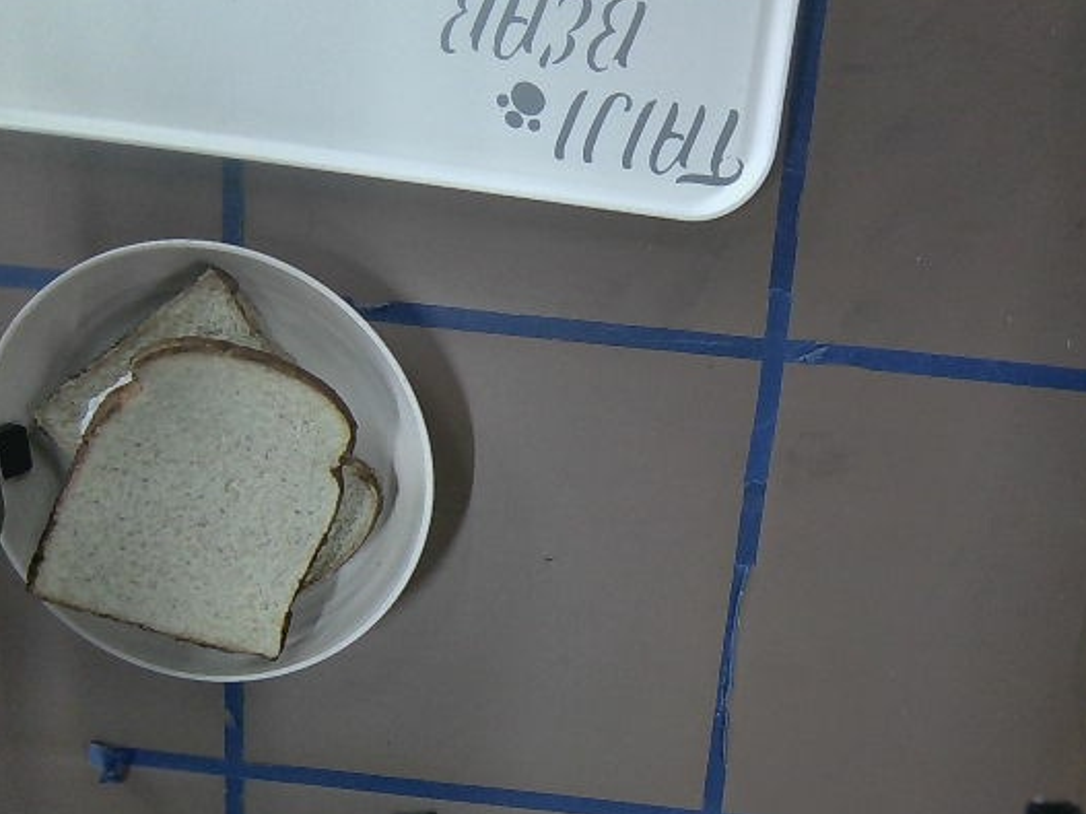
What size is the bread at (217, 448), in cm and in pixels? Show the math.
Real size: about 12.9 cm
Endpoints: (147, 626), (257, 351)
Size in the image = sqrt((257 - 147)^2 + (626 - 351)^2) = 296 px
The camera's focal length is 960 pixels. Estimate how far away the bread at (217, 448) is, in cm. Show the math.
Distance = focal length * real size / size in the image = 960 * 12.9 / 296 = 41.8 cm
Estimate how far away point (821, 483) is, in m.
0.441
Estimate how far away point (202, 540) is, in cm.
40.6
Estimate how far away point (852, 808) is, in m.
0.479
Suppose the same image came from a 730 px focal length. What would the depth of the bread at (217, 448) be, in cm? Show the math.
Distance = focal length * real size / size in the image = 730 * 12.9 / 296 = 31.8 cm
